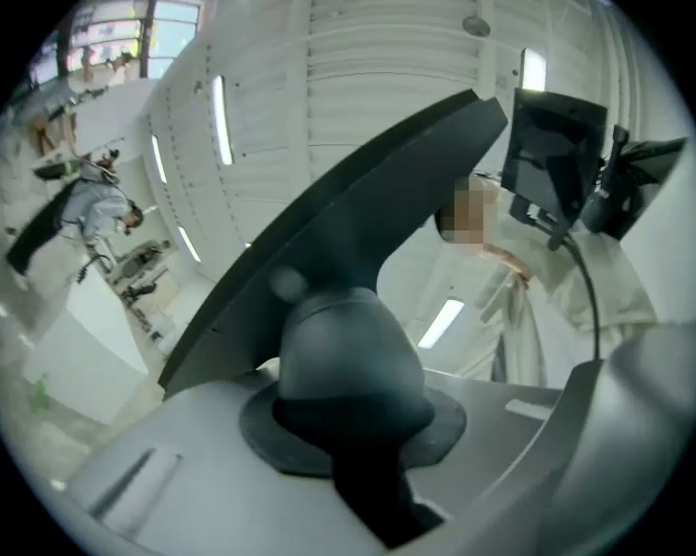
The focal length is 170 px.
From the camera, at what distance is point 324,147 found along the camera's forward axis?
1.515 m

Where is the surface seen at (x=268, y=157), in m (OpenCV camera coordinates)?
(-1.036, -1.579, 1.783)

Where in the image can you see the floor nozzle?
(360, 204)

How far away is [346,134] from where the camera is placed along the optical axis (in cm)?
135.4

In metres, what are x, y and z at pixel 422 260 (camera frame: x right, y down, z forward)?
(0.899, -0.206, 1.904)

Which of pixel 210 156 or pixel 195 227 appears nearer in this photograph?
pixel 210 156

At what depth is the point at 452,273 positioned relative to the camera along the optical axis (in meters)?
1.832

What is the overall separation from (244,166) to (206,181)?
4.473ft

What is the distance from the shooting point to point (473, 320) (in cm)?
207.2

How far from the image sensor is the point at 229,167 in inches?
81.68

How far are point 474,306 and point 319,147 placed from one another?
274.4cm

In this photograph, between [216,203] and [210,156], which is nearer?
[210,156]

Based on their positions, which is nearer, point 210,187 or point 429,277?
point 429,277

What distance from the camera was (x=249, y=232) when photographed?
2851 millimetres

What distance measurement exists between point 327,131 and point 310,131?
20.4cm

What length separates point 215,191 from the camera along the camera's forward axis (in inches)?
98.76

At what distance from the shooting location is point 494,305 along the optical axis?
1770mm

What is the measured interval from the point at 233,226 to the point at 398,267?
10.647 ft
